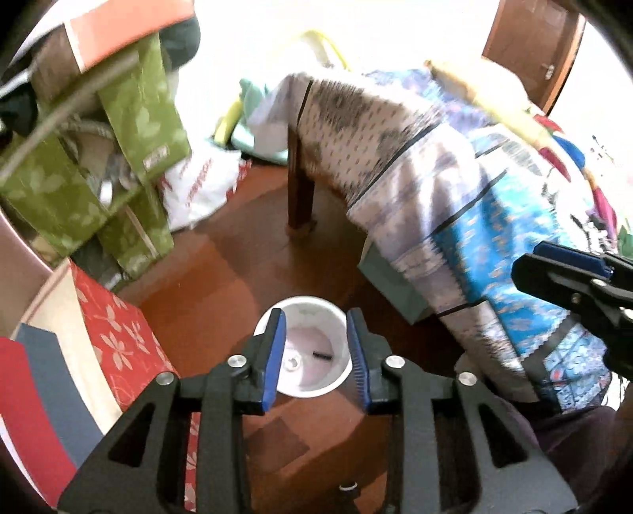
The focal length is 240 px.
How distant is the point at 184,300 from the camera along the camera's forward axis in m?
0.62

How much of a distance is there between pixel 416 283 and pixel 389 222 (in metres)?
0.11

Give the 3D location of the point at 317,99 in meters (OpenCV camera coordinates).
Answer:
(0.000, -0.264, 0.347)

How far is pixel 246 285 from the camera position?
66.4cm

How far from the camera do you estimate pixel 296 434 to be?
1.569ft

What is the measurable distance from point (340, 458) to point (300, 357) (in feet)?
0.98

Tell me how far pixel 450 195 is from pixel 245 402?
313 millimetres

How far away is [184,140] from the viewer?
40.9 centimetres

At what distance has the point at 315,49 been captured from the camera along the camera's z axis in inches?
32.62

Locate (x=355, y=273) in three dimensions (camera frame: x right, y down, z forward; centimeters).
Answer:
(11.0, 5.0, 71.5)

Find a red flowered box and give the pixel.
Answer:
(111, 340)

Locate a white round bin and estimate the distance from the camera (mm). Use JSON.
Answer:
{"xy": [339, 340], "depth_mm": 476}

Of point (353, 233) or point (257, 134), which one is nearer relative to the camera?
point (257, 134)

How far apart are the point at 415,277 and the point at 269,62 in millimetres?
1003

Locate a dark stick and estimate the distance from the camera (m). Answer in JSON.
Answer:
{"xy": [321, 355], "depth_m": 0.555}

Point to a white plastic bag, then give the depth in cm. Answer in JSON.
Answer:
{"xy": [198, 190], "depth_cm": 67.8}

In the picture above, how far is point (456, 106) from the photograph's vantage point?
0.31m

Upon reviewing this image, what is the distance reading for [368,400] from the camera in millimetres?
66

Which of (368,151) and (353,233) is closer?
(368,151)

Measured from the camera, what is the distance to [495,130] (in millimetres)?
382
